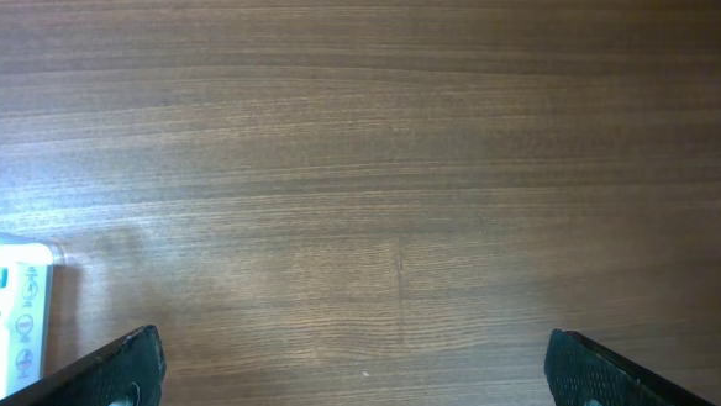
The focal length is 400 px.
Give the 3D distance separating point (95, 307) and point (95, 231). Approximately 2.6 in
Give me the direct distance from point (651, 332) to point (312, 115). Approximately 14.7 in
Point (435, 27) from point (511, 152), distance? Approximately 6.0 in
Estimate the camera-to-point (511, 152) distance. Approximately 15.3 in
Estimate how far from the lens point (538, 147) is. Approximately 15.4 in
